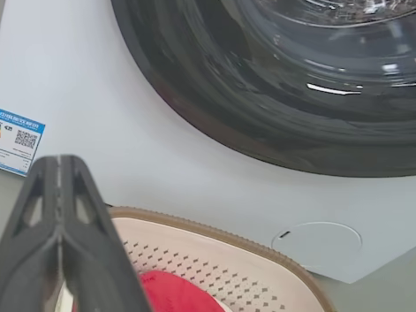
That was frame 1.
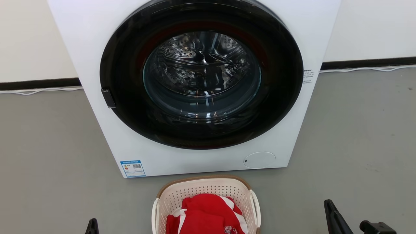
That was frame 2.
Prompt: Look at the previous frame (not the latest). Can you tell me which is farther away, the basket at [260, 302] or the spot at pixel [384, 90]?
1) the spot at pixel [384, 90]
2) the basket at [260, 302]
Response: 2

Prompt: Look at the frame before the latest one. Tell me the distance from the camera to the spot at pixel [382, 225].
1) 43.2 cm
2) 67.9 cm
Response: 2

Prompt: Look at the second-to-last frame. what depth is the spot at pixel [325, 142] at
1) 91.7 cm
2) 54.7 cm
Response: 2

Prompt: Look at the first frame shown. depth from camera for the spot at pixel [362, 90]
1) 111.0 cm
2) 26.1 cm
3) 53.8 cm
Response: 3

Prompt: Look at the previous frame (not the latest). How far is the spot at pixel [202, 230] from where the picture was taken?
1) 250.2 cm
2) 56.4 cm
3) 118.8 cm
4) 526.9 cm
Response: 2

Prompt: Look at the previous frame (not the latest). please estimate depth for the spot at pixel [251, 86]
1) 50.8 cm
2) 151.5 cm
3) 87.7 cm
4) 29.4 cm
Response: 1

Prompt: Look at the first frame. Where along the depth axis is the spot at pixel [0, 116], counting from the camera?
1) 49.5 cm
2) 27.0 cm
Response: 1

